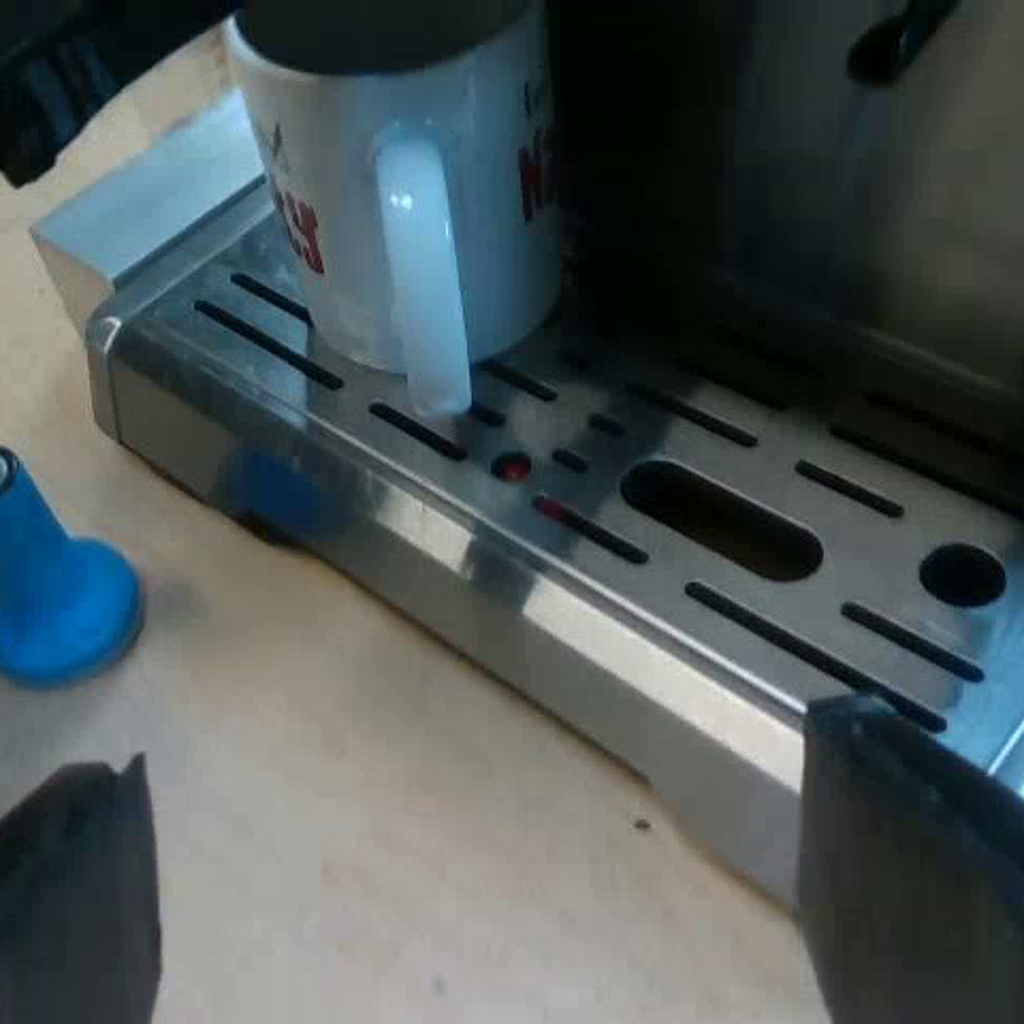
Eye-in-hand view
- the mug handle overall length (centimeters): 6.5
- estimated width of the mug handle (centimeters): 1.6
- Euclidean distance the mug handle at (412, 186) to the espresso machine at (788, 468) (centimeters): 11.9
